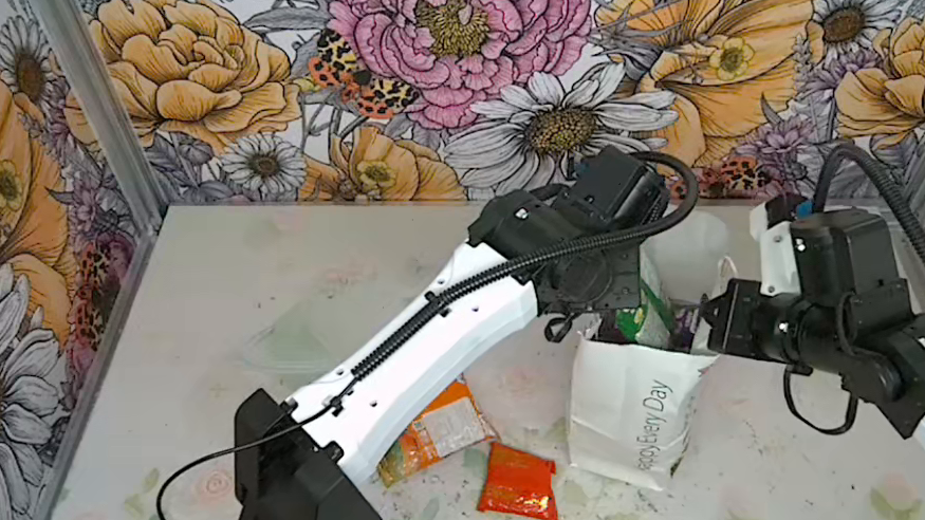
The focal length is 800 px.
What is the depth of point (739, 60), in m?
1.081
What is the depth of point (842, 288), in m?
0.584
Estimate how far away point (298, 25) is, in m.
1.032
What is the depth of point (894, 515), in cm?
92.4
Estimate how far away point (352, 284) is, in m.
1.133
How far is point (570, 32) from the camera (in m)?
1.042
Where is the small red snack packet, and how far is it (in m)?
(513, 482), 0.923 m
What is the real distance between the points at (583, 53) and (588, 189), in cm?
49.2
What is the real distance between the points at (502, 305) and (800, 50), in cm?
73.1
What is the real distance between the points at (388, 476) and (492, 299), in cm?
45.6
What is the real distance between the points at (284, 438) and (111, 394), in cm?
64.2
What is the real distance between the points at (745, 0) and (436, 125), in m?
0.446
